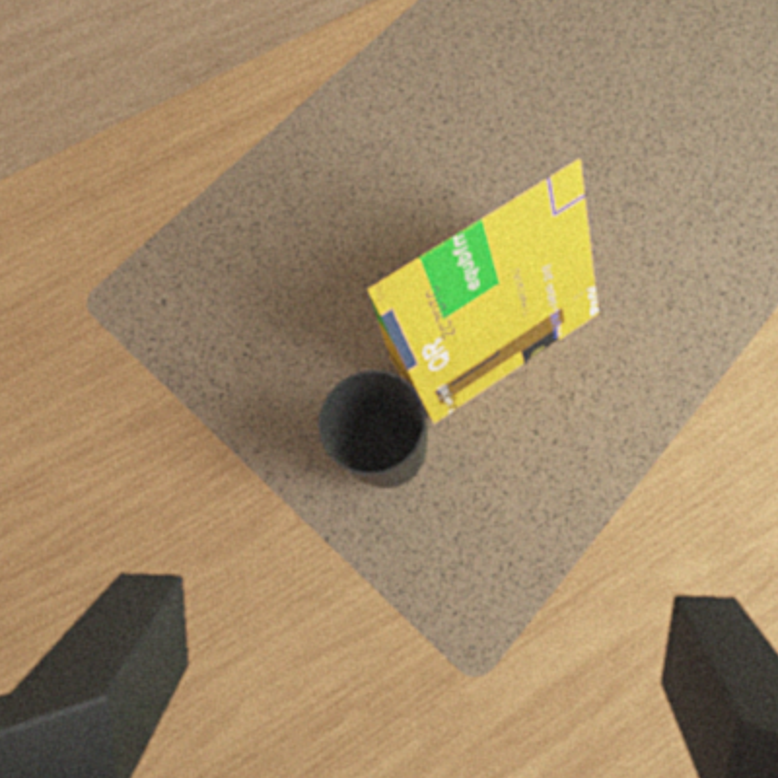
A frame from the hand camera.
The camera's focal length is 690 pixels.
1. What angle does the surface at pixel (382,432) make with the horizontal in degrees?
0
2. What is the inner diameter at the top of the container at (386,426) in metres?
0.046
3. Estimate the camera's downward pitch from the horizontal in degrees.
74
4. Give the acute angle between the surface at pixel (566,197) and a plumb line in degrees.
24
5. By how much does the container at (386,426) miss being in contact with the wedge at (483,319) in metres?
0.007
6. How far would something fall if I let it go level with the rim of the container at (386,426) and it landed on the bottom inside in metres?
0.067
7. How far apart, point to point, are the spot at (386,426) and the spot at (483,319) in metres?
0.081
